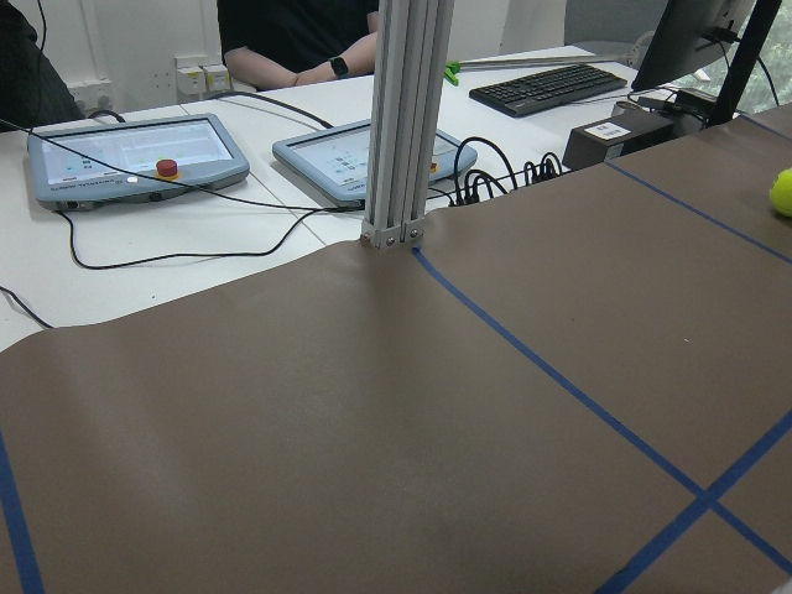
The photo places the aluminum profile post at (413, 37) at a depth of 495 millimetres.
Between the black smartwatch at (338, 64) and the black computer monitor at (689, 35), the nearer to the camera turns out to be the black computer monitor.
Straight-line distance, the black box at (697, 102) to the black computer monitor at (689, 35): 297 millimetres.
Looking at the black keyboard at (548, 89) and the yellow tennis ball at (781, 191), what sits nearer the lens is the yellow tennis ball.
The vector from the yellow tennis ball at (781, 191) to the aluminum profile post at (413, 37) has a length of 566 millimetres.
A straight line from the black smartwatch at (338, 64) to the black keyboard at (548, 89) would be 525 millimetres long.
